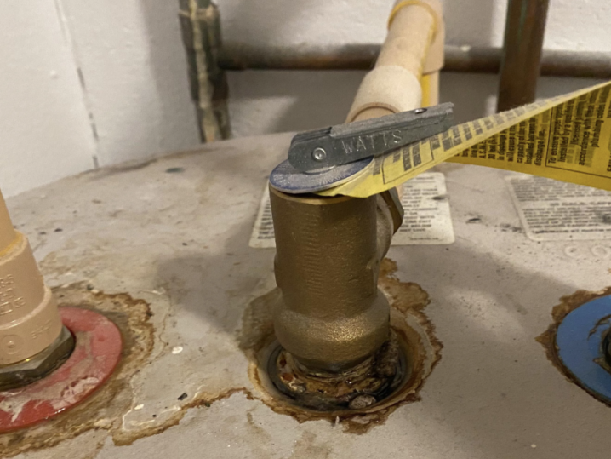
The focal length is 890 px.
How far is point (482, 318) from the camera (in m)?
0.306
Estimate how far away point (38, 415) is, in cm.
27.9
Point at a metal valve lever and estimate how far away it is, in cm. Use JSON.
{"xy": [367, 137], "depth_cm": 24.6}
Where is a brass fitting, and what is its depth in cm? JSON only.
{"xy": [331, 277], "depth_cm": 25.8}
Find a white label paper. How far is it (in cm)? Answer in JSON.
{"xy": [575, 211], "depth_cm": 36.7}
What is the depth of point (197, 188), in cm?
41.5
